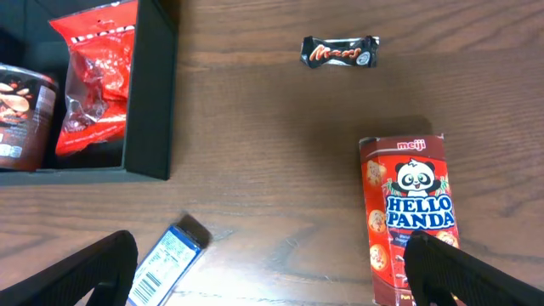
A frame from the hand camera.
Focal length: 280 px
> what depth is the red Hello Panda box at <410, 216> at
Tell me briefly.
228 millimeters.
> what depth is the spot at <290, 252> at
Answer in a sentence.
The camera is 270 millimeters from the spot at <290, 252>.
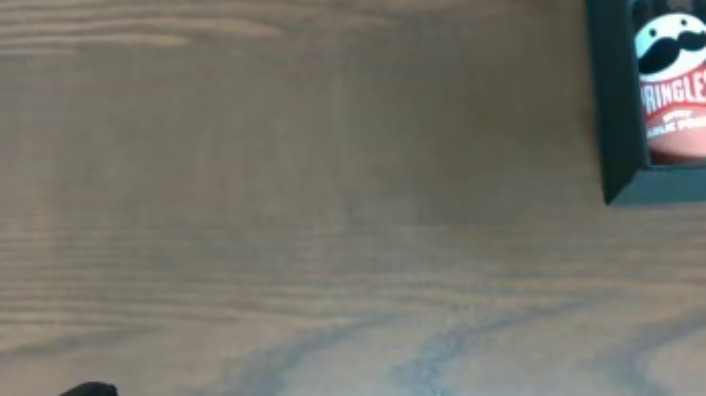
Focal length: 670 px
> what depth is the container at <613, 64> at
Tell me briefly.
340 millimeters.
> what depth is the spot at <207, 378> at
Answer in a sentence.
The camera is 392 millimeters from the spot at <207, 378>.
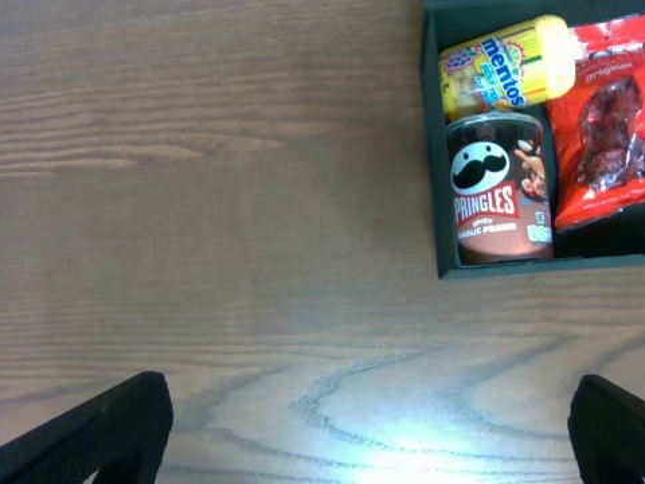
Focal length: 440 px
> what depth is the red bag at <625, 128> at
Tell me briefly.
284 millimeters.
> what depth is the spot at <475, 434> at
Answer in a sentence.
The camera is 316 millimeters from the spot at <475, 434>.
